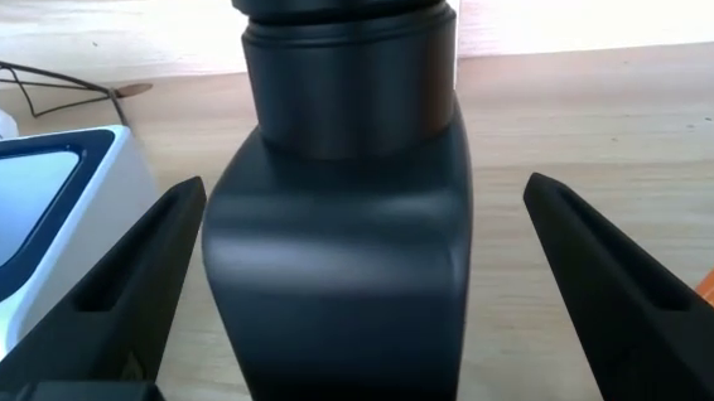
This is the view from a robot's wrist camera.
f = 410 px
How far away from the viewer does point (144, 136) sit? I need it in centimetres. 35.9
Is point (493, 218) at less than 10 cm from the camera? no
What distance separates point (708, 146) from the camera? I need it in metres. 0.263
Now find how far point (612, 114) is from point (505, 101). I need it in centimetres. 7.3
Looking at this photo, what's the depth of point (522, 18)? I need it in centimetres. 38.9
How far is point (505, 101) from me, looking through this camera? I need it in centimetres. 33.5
